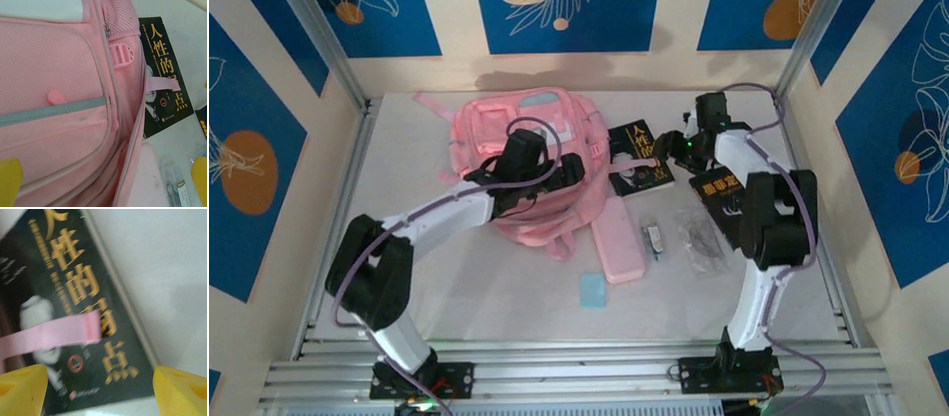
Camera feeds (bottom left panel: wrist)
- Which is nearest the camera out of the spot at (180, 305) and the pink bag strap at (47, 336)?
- The spot at (180, 305) is nearer the lens.
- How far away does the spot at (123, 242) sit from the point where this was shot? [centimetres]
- Approximately 14.9cm.
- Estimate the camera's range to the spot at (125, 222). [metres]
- The spot at (125, 222) sits about 0.147m away.
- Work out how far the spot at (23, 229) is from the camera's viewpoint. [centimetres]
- About 17.8cm from the camera.
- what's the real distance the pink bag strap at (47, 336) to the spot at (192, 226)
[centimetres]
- It comes to 15.7cm.
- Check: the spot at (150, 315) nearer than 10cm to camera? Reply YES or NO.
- NO
